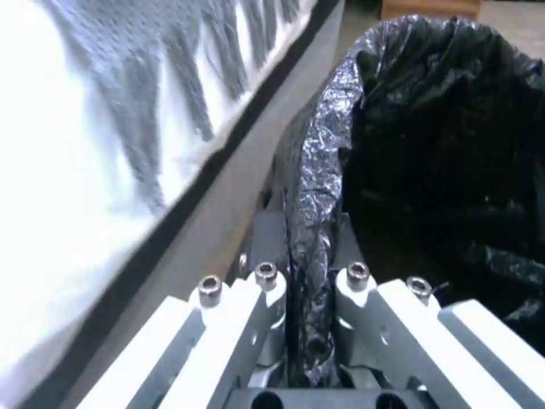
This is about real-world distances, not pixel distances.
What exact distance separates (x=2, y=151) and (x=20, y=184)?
0.060 feet

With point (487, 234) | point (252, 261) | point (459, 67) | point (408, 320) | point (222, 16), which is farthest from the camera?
point (222, 16)

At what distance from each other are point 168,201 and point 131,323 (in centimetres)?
17.7

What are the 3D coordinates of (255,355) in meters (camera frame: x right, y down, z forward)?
(-0.005, 0.033, 0.082)

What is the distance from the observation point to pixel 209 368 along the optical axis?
0.210ft

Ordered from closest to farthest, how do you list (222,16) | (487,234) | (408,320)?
1. (408,320)
2. (487,234)
3. (222,16)

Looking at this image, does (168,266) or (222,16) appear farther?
(168,266)

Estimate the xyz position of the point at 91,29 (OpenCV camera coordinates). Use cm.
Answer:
(-13.6, -9.9, 20.5)

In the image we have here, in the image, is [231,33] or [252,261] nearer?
[252,261]

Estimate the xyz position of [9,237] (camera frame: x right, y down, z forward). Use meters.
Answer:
(-0.176, 0.015, 0.182)

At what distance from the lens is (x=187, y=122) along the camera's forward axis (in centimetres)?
29.8

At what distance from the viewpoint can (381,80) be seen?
0.15m

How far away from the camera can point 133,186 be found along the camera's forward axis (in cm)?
25.5

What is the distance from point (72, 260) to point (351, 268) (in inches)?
9.01

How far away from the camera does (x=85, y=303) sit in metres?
0.24

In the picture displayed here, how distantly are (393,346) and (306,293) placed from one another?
0.03 m

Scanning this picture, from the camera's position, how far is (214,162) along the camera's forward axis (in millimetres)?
468

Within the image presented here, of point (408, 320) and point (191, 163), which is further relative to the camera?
point (191, 163)

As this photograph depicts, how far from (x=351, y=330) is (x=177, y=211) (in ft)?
1.19

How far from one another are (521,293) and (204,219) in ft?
1.37

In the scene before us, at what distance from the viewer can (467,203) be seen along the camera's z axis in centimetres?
19.8

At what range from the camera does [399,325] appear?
0.229 ft

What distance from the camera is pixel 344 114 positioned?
0.13 m
